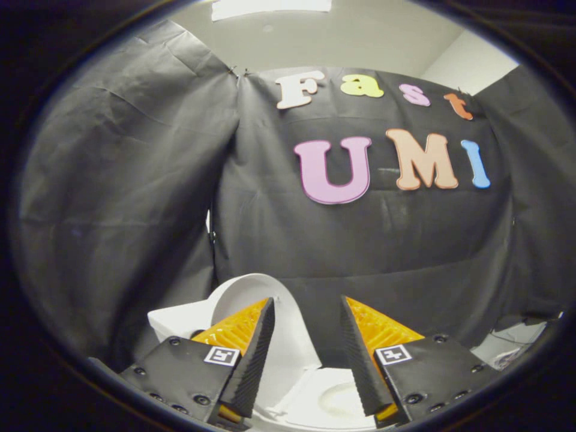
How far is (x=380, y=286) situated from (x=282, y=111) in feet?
3.13

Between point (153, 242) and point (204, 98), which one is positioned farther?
point (204, 98)

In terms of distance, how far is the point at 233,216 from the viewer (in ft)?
2.37

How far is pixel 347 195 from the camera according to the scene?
0.70 meters

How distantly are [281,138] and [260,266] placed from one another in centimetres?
60.6

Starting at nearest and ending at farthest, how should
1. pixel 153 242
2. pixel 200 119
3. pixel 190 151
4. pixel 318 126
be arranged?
pixel 153 242 < pixel 190 151 < pixel 200 119 < pixel 318 126

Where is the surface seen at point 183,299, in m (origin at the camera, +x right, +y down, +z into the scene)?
(-0.333, 0.288, 0.496)

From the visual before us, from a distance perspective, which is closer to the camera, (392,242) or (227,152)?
(392,242)

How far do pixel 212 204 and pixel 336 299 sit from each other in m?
0.62

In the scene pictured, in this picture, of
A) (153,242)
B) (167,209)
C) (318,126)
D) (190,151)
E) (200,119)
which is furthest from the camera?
(318,126)

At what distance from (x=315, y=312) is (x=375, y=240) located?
1.240 feet

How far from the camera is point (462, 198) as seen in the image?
0.60 m

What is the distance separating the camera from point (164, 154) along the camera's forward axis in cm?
48.1

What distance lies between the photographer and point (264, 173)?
2.530ft

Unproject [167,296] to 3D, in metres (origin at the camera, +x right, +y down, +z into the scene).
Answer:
(-0.369, 0.263, 0.459)

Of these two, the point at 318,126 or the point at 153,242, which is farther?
the point at 318,126

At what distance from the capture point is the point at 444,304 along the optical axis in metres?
0.55

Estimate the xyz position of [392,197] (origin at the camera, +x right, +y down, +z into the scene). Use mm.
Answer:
(386, -83, 659)

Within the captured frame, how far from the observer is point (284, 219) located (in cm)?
72.6

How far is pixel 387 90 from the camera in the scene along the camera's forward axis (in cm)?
73.0

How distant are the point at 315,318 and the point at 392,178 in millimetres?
679

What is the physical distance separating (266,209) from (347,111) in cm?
60.8

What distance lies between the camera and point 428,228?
61.8 centimetres
